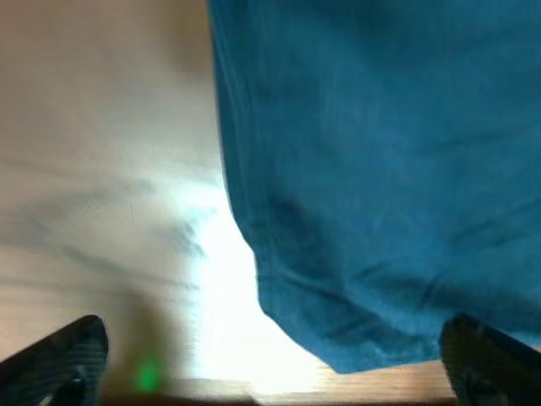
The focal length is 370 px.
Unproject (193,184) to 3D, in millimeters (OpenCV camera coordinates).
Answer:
(-45, -11, 215)

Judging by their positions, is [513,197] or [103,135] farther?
[513,197]

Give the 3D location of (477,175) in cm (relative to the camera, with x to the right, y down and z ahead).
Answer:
(13.2, -1.8, 23.1)

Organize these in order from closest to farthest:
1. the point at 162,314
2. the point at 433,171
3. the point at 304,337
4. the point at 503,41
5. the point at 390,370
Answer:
the point at 503,41
the point at 433,171
the point at 162,314
the point at 304,337
the point at 390,370

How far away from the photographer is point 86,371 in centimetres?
8.7

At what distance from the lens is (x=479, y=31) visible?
191 millimetres

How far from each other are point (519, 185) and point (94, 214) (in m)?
0.270

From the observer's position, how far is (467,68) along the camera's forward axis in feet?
0.654

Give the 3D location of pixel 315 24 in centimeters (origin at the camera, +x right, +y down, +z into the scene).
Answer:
(2.3, -9.0, 18.4)

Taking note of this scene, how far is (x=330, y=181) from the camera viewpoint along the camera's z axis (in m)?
0.222

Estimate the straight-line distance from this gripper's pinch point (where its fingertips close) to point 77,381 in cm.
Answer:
4.7

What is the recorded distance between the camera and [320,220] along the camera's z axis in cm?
23.4

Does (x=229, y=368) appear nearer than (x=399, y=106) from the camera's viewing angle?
No

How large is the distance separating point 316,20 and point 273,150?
71mm

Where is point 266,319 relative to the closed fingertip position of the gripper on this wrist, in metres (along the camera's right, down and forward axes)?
(-0.003, 0.050, 0.169)

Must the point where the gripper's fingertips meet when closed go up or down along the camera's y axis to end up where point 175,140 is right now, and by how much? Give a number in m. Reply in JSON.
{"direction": "up", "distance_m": 0.068}

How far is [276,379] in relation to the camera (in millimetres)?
293

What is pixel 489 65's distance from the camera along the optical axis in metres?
0.200

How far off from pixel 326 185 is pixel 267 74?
0.074m

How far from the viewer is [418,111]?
20.9 cm

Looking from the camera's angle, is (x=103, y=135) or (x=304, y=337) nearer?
(x=103, y=135)

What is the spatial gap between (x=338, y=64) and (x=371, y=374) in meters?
0.247

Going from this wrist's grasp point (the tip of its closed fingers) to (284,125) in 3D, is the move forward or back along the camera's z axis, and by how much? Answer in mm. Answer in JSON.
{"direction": "forward", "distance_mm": 110}

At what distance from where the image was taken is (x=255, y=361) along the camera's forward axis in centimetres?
28.2

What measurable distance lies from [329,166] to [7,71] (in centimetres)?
17.4

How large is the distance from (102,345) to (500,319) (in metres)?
0.303

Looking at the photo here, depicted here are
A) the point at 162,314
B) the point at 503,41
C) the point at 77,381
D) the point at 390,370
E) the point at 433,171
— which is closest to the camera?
the point at 77,381
